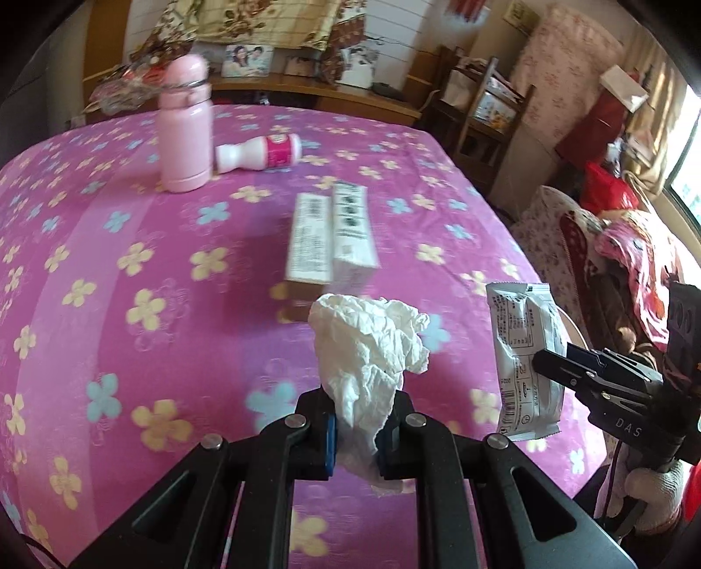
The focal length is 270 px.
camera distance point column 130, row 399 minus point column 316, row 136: -31 cm
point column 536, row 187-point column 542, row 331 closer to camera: Point column 542, row 331
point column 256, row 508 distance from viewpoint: 4 cm
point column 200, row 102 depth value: 19 cm
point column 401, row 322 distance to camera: 10 cm
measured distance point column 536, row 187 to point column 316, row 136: 160 cm
